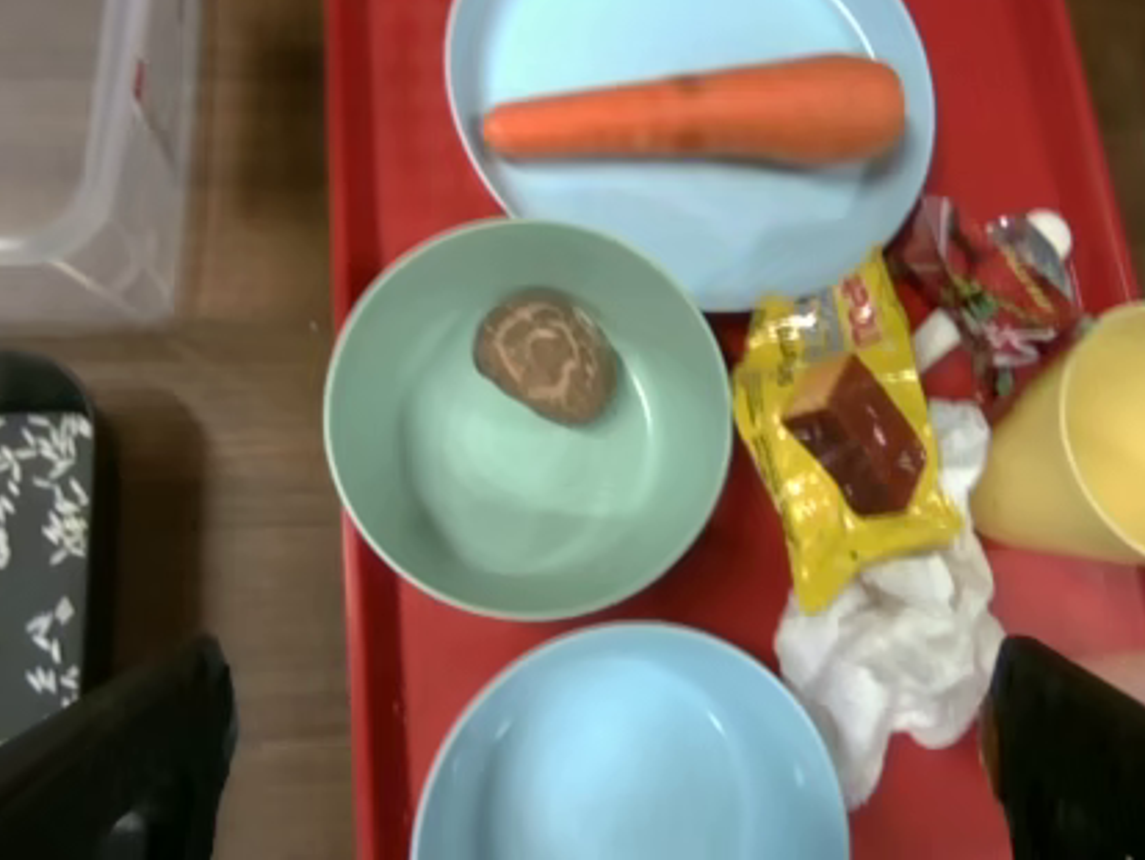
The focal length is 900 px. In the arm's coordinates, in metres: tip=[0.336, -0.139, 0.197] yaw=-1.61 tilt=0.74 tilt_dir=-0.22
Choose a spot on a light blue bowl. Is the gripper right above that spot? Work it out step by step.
Light blue bowl: pixel (631, 750)
Going straight down, the gripper lands at: (508, 637)
Error right in the picture ≈ 0.040 m
Error up in the picture ≈ -0.034 m
Picture right, in the arm's axes = (cos(yaw), sin(yaw)) = (cos(-1.61), sin(-1.61)) = (-0.039, -0.999)
Picture up, in the arm's axes = (-sin(yaw), cos(yaw)) = (0.999, -0.039)
Move = error right * picture right + error up * picture up = 0.040 * (-0.039, -0.999) + (-0.034) * (0.999, -0.039) = (-0.036, -0.039) m
New position = tip + move = (0.336, -0.139) + (-0.036, -0.039) = (0.300, -0.178) m
Length of the move = sqrt((-0.036)^2 + (-0.039)^2) = 0.053 m
Lined up (within 0.02 m)? 0.053 >= 0.02, so no
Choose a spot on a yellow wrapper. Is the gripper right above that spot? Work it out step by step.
Yellow wrapper: pixel (828, 324)
Going straight down, the gripper lands at: (508, 637)
Error right in the picture ≈ 0.090 m
Error up in the picture ≈ 0.094 m
Picture right, in the arm's axes = (cos(yaw), sin(yaw)) = (cos(-1.61), sin(-1.61)) = (-0.039, -0.999)
Picture up, in the arm's axes = (-sin(yaw), cos(yaw)) = (0.999, -0.039)
Move = error right * picture right + error up * picture up = 0.090 * (-0.039, -0.999) + 0.094 * (0.999, -0.039) = (0.090, -0.094) m
New position = tip + move = (0.336, -0.139) + (0.090, -0.094) = (0.426, -0.233) m
Length of the move = sqrt(0.090^2 + (-0.094)^2) = 0.130 m
Lined up (within 0.02 m)? 0.130 >= 0.02, so no
